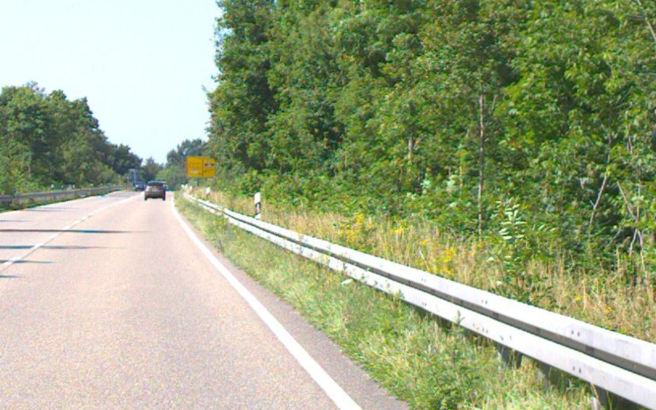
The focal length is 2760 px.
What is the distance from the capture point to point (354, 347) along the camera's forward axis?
2509 cm

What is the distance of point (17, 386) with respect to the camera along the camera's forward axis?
19.7 metres

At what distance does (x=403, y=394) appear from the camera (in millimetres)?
19684

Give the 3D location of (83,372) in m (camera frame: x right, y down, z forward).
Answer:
(-1.89, 1.29, 21.38)

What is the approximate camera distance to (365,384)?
20667 mm

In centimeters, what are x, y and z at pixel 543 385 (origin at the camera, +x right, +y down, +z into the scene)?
(130, 108, 1679)

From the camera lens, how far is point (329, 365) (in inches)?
892

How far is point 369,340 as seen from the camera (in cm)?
2453

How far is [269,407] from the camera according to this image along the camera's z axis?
1852cm

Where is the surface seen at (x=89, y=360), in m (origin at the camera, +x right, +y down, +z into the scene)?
(-1.96, 1.27, 22.82)

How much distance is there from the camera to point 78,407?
18.2 m

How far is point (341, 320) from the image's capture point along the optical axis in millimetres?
28862
